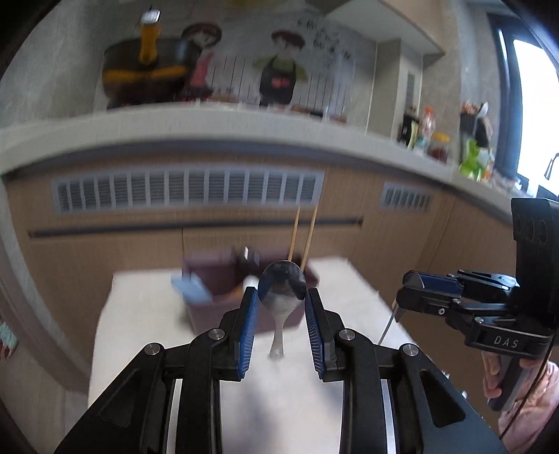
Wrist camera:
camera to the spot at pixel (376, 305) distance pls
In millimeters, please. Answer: Depth: 399 mm.
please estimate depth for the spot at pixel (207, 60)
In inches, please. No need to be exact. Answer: Looks like 25 in.
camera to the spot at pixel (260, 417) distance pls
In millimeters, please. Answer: Maybe 194 mm.
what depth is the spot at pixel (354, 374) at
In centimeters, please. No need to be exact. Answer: The spot at pixel (354, 374) sits about 5 cm away.
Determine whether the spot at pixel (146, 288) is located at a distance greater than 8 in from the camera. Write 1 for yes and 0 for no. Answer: 1
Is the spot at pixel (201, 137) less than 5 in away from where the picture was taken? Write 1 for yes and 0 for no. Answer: 0
